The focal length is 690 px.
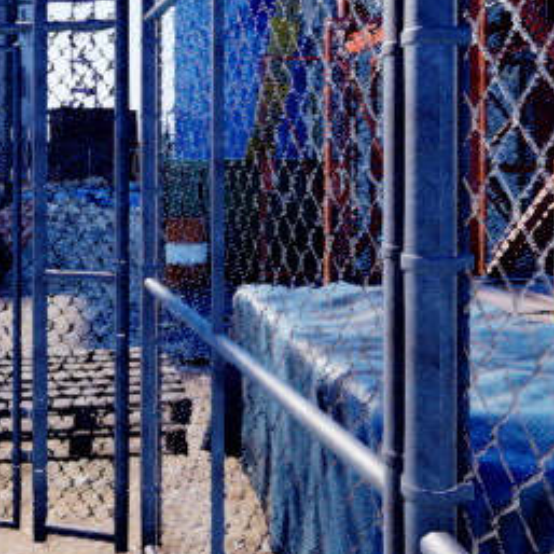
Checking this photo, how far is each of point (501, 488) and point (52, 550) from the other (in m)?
2.11

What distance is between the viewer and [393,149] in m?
1.10

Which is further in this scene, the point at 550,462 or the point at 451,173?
the point at 550,462

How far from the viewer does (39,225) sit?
2.96m

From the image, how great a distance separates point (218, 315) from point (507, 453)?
824 mm

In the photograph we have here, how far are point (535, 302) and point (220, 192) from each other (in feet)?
10.9

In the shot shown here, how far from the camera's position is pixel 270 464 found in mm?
3456

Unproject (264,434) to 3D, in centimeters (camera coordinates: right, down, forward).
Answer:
(-10, 72, 355)

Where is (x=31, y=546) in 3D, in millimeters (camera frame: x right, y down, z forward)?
(-1124, 1176, 3203)

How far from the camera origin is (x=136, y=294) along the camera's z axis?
8.62 meters

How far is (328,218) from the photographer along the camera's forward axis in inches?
235

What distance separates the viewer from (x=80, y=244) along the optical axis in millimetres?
13384

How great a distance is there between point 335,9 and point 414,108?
55.1 feet

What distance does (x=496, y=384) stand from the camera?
2.61 m

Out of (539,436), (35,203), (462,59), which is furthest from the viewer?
(35,203)

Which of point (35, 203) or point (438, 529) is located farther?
point (35, 203)

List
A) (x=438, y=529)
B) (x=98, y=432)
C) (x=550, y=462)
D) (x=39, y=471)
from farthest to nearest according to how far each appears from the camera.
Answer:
(x=98, y=432) > (x=39, y=471) > (x=550, y=462) > (x=438, y=529)

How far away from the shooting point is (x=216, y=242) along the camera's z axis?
202cm

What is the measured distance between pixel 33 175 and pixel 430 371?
236 cm

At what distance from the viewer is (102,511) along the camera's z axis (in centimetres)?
355

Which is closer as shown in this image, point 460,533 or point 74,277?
point 460,533

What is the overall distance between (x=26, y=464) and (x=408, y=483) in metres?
3.41

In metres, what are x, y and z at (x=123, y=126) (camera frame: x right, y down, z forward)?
(-0.67, -0.66, 2.86)
